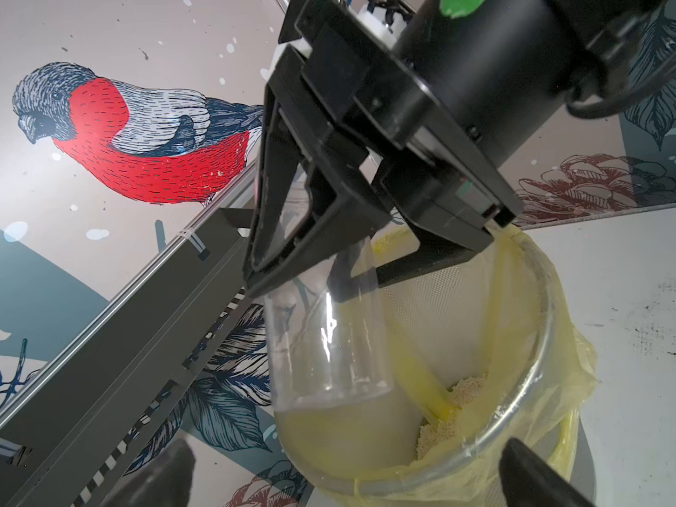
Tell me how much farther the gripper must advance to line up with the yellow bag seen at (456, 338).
29.4 cm from the fingertips.
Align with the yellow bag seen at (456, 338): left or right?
Looks like right.
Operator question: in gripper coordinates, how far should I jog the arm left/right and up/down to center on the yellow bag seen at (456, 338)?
The gripper should go 15.8 cm to the right and 18.9 cm down.
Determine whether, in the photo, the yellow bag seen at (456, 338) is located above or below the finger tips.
In the photo, the yellow bag seen at (456, 338) is above the finger tips.
